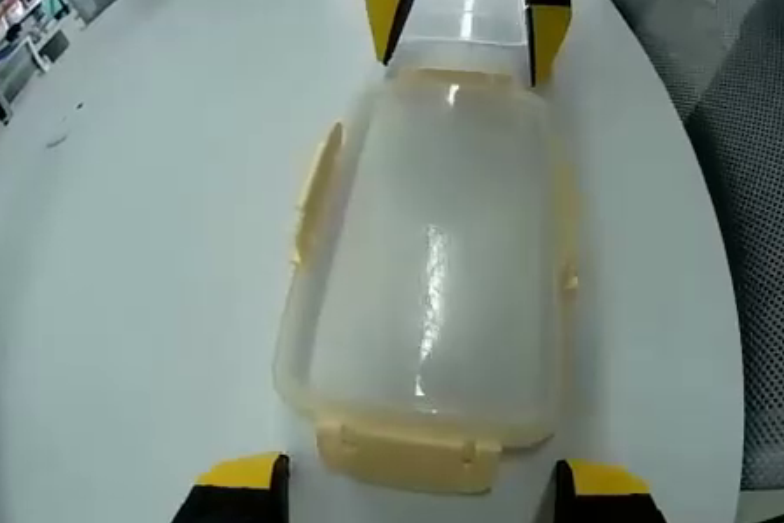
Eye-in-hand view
Q1. Measured side to side, is the container located at column 422, row 345 larger than 9 cm?
a. No
b. Yes
A1. b

Q2. Quick one: depth of the container located at column 422, row 345?
a. 64.1 cm
b. 14.0 cm
c. 30.0 cm
A2. b

